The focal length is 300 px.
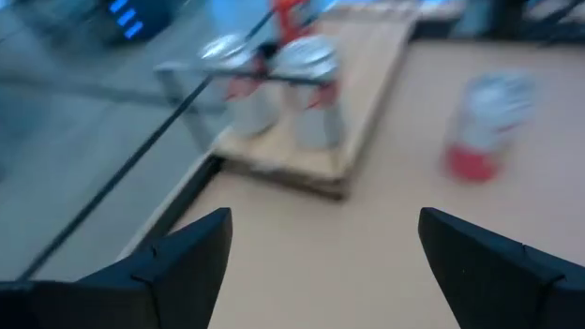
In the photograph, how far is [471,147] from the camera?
0.33 m

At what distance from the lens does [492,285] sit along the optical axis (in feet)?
0.23

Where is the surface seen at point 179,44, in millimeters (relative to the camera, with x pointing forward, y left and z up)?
(2608, 963, 1023)

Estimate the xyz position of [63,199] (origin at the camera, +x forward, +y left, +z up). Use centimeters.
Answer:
(165.1, 124.5, -18.9)

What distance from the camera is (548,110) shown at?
41.4 cm

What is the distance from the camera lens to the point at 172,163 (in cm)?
165.2

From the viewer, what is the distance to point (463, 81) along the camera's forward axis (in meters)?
0.49

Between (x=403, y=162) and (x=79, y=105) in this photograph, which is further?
(x=79, y=105)

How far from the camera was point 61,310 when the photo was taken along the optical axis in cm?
3.9

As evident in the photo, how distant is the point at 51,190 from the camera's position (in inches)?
67.49

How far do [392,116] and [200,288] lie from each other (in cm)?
44.0

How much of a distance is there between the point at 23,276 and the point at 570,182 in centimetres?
190.5

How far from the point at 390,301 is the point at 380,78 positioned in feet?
1.07

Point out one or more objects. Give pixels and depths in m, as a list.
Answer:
- shelf [370, 91]: 0.459 m

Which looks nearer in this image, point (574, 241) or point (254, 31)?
point (574, 241)

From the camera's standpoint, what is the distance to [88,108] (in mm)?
2225

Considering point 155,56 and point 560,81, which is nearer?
point 560,81

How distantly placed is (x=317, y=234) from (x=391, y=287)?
10.1 cm
